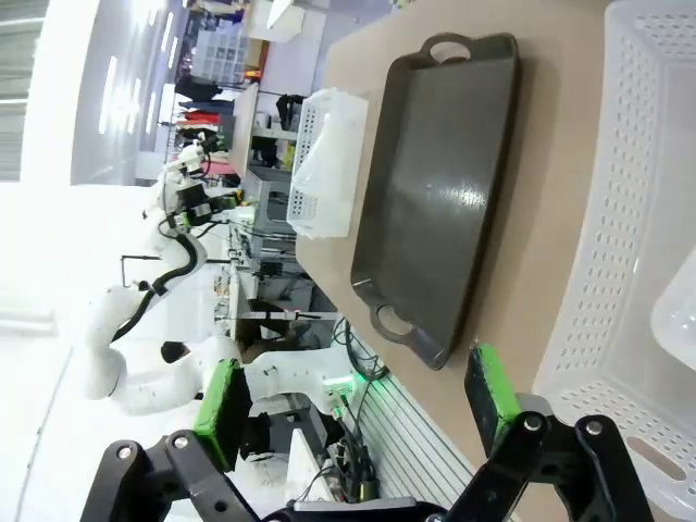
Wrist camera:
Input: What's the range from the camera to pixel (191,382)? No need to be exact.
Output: 89 centimetres
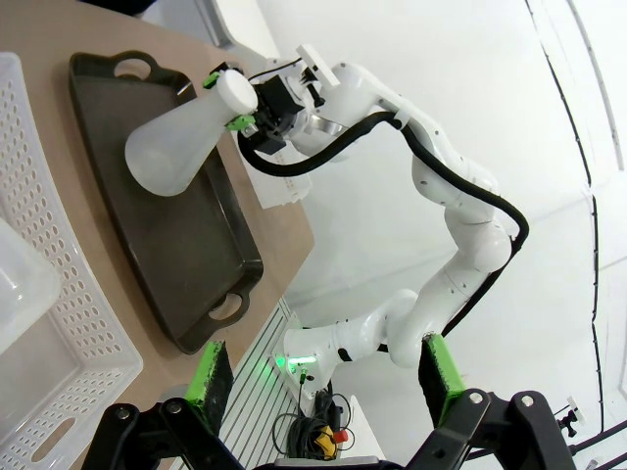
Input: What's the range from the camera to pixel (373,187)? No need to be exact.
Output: 160 centimetres
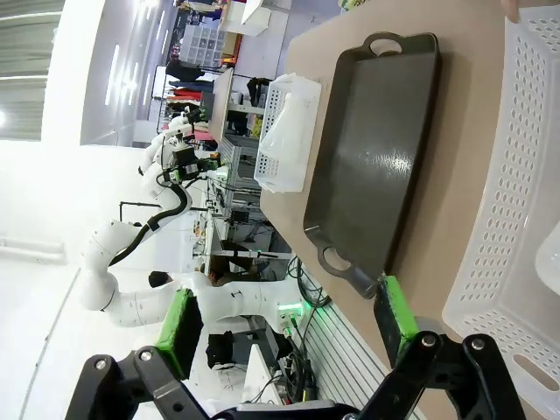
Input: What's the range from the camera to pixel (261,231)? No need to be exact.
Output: 344 centimetres
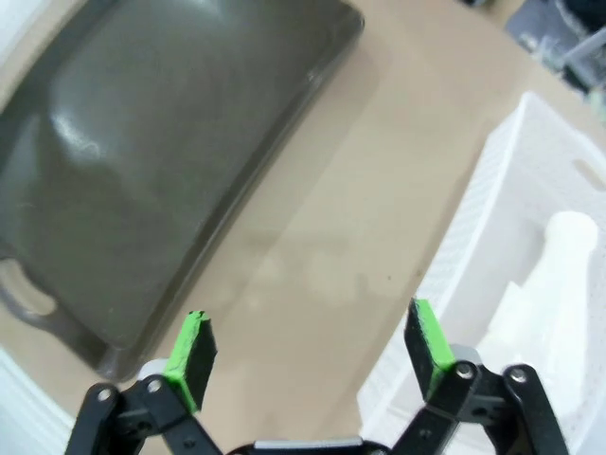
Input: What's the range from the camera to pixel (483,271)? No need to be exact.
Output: 28 centimetres
